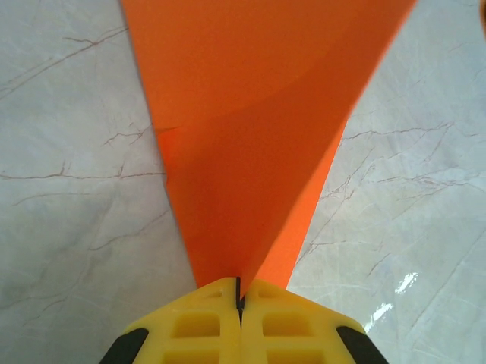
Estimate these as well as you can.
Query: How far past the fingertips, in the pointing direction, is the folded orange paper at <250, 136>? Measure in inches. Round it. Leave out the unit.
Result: 1
